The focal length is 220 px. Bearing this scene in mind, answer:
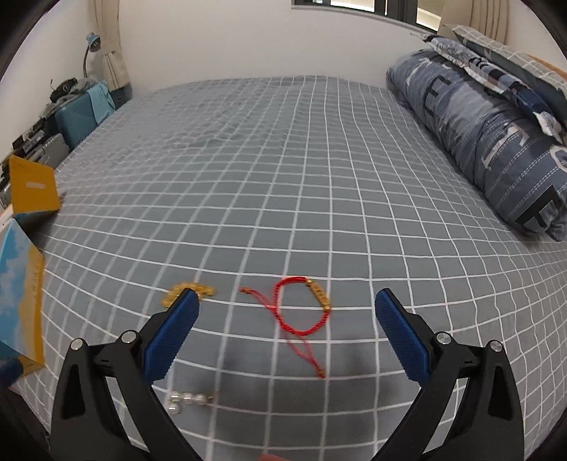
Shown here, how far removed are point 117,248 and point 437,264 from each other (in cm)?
46.7

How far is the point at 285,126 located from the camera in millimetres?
566

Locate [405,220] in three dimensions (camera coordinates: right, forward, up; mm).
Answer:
(183, 312, 17)

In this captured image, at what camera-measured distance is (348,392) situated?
155mm

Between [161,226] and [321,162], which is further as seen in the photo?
[321,162]

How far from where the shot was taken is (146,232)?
282 mm

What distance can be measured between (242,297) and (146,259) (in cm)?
14.9

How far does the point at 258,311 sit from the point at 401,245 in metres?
0.207

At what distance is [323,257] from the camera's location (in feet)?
0.855

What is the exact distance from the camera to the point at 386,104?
703mm

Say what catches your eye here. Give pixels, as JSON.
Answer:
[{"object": "red cord bracelet", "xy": [301, 308]}, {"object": "rolled blue duvet", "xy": [486, 141]}, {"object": "teal suitcase", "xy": [83, 113]}, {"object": "open blue-and-yellow box", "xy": [21, 301]}]

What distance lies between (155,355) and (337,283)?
0.204 m

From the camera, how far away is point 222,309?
0.692 feet

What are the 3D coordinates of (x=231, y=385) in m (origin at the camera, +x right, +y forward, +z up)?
(-0.053, 0.157, -0.141)

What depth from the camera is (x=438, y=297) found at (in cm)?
21.3

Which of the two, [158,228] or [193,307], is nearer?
[193,307]

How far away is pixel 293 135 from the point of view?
0.531 m

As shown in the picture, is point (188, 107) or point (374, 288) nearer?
point (374, 288)
